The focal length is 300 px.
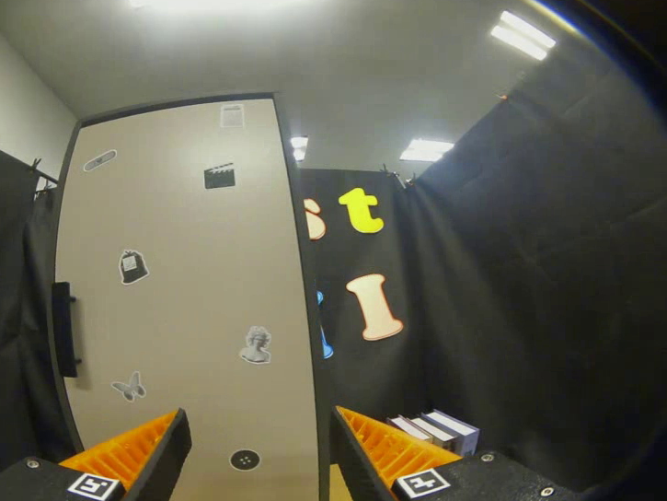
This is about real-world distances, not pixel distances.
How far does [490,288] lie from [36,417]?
6.117 ft

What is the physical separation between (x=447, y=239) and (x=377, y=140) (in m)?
2.583

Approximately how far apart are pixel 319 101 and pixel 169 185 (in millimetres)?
2652

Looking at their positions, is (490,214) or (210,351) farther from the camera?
(490,214)

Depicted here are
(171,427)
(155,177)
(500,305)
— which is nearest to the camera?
(171,427)

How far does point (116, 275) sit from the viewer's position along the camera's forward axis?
316mm

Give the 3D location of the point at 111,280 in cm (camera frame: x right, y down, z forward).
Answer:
(-29.5, 4.0, 31.3)

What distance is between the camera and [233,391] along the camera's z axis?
317mm

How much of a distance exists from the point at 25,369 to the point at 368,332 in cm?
157.7

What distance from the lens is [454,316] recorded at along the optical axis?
91.4cm

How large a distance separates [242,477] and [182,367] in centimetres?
21.3

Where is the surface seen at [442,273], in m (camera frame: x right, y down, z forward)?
(0.392, 0.080, 1.002)

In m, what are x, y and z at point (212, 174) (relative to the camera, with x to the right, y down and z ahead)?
(-0.168, -0.129, 0.386)

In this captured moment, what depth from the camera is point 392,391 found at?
105.9 cm

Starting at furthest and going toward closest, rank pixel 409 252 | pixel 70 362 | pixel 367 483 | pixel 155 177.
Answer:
pixel 409 252 → pixel 155 177 → pixel 70 362 → pixel 367 483

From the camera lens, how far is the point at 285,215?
0.395 meters

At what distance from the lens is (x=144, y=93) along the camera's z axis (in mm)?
2071

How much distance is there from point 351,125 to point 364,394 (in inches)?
111.17

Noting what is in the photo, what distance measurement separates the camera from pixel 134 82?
6.187 feet

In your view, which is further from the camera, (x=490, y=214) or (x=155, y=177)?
(x=490, y=214)

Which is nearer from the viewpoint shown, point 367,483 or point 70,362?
point 367,483

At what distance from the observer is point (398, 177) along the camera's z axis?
1.318 meters

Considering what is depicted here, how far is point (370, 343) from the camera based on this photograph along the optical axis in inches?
48.32
